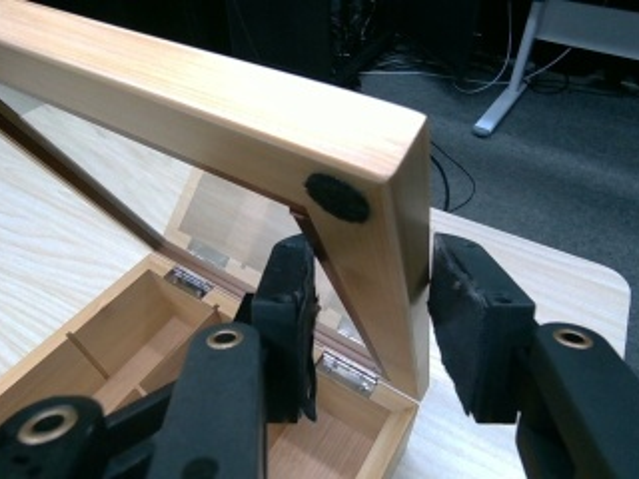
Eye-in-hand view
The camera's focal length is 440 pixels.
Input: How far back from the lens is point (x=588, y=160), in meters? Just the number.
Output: 1.50
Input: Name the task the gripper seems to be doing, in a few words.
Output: Opening or closing a box lid
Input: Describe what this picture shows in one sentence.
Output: A black two-fingered gripper is at the corner of a wooden frame with a clear panel, hinged to a compartmented wooden box on a pale wood-grain table.
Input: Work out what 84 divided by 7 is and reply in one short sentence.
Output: 84 divided by 7 is 12.
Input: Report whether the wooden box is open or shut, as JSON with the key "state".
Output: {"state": "open"}
